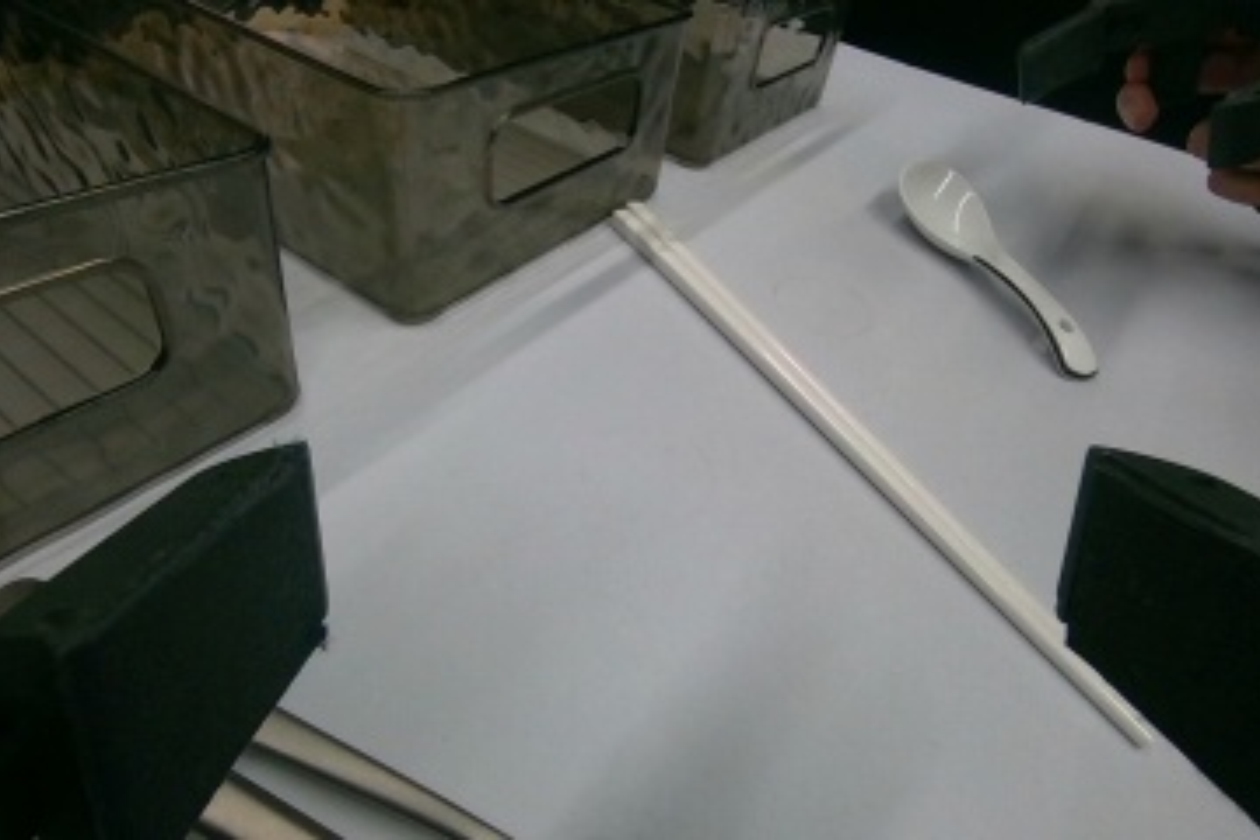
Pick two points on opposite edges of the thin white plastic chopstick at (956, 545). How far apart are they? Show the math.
Real size ≈ 24.9 cm
Opposite edges: (622, 211), (1149, 738)
Size in pixels = √((1149 − 622)² + (738 − 211)²) = 745 px
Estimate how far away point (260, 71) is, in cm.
22.5
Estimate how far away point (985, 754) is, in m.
0.17
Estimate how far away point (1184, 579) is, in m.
0.07
